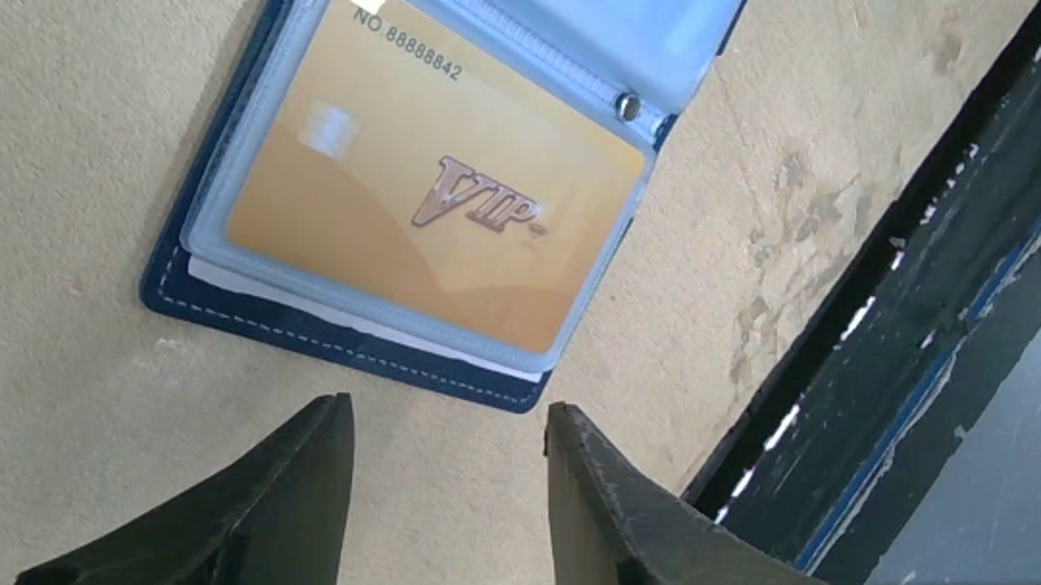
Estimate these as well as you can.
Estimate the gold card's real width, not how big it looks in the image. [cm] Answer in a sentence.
Width-wise, the gold card comes in at 5.4 centimetres.
